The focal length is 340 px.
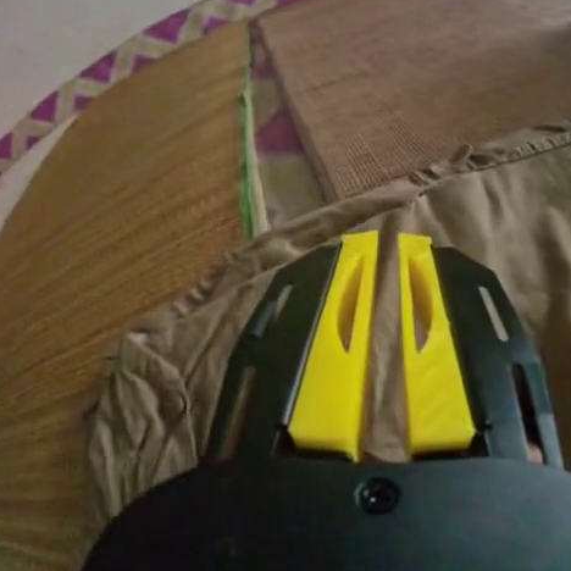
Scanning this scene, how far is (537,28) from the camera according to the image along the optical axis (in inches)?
18.98

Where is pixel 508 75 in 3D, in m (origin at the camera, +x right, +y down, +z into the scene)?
(0.374, -0.370, 0.434)

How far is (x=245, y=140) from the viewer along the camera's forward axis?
604 mm

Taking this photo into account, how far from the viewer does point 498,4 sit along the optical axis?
24.05 inches

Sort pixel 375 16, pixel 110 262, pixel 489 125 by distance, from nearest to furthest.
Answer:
1. pixel 489 125
2. pixel 110 262
3. pixel 375 16

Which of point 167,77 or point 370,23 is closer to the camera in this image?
point 370,23

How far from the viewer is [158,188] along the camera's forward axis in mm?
630

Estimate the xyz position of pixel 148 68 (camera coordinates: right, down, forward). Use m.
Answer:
(-0.662, -0.882, 1.281)

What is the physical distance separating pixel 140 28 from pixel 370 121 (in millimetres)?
1439

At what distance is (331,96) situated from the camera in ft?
1.957

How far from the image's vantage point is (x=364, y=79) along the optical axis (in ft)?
1.940

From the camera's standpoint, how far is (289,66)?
2.480 feet

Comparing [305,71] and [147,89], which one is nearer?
[305,71]

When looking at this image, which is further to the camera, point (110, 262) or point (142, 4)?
point (142, 4)

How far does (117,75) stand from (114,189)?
1.101 m

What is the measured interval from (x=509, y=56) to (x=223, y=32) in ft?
3.991

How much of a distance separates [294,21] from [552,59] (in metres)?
0.911

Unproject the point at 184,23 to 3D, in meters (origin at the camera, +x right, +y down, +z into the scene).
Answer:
(-0.555, -1.145, 1.290)

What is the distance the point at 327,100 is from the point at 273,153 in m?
0.160

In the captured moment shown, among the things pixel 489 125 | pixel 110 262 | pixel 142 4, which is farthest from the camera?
pixel 142 4

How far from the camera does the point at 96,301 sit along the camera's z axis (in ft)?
1.714

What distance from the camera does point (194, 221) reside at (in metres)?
0.525

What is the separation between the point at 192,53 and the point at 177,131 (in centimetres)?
70.7
